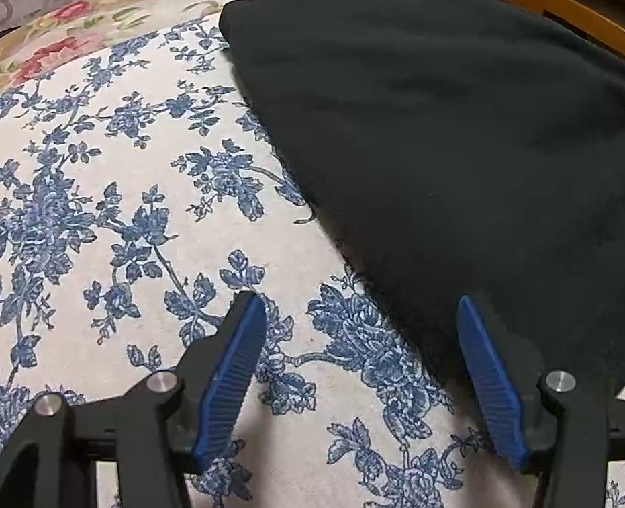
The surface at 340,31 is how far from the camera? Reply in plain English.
Roughly 0.225 m from the viewpoint.
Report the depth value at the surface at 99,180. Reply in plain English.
That's 0.194 m.
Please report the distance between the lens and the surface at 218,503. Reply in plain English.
0.115 m, roughly.
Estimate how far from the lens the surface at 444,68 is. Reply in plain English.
0.201 m.
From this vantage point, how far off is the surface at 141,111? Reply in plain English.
It's roughly 0.227 m from the lens.
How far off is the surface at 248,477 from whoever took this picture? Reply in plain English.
It's 0.121 m away.
